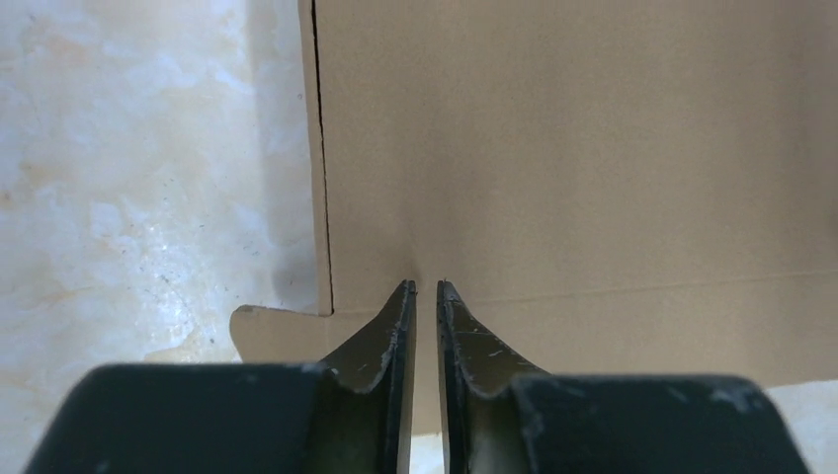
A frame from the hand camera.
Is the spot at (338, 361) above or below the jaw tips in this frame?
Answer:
The spot at (338, 361) appears below the jaw tips in the frame.
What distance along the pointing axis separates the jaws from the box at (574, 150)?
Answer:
0.061m in the pointing direction.
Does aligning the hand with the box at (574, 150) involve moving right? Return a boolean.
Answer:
true
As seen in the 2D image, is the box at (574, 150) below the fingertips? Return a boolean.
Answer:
False.
